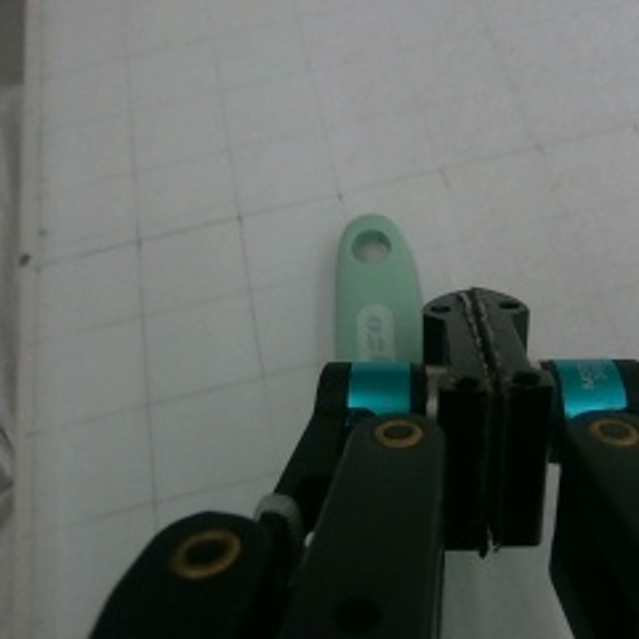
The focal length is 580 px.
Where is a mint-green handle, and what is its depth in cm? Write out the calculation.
Pixel: (376, 283)
Edges: (336, 287), (419, 287)
Span in the image = 419 − 336 = 83 px
Physical span ≈ 1.8 cm
Depth = focal length × physical span ÷ span in the image = 580 × 1.8 ÷ 83 = 12.6 cm
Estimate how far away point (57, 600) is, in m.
0.104
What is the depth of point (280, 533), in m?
0.061
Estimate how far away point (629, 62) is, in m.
0.144
